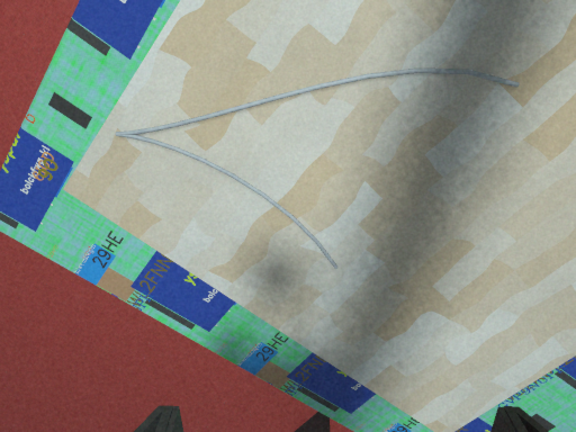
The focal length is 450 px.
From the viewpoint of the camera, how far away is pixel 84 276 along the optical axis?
400 millimetres

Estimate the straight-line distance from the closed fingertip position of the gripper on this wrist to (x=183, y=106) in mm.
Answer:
261

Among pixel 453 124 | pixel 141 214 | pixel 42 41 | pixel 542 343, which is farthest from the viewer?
pixel 42 41

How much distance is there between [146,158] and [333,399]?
303 mm

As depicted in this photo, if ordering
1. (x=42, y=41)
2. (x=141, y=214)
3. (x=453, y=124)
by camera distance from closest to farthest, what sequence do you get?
1. (x=453, y=124)
2. (x=141, y=214)
3. (x=42, y=41)

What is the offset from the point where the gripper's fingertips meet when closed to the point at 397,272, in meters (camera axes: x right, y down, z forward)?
(0.081, -0.004, 0.265)

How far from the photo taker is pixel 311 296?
39.6 centimetres

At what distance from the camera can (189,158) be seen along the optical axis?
1.117ft

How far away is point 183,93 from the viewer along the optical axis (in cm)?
31.8

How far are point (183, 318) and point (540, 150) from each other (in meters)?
0.329

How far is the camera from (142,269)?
0.393 meters

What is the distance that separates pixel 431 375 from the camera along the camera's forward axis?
432 mm

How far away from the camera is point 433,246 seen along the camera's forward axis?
0.366 metres

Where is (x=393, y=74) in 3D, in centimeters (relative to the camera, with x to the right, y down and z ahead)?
(7.1, -9.6, 30.2)

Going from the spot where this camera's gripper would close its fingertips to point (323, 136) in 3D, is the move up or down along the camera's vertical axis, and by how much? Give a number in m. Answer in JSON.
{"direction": "up", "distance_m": 0.111}

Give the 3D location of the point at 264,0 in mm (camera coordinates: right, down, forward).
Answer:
(-15, -139, 287)

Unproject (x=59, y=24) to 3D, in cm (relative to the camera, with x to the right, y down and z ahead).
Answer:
(-56.5, -47.3, 109.9)

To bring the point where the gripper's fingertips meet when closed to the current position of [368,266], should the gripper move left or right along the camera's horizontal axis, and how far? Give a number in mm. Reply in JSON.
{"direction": "right", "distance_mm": 56}

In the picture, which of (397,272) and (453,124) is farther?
(397,272)

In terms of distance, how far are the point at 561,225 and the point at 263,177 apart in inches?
9.36

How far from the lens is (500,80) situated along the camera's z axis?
300 mm

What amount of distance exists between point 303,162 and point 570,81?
19.0 cm

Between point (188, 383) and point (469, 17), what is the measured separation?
5.385ft

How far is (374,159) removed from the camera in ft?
1.094

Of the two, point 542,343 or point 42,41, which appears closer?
point 542,343

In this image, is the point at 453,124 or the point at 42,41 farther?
the point at 42,41

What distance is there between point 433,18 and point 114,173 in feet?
0.842
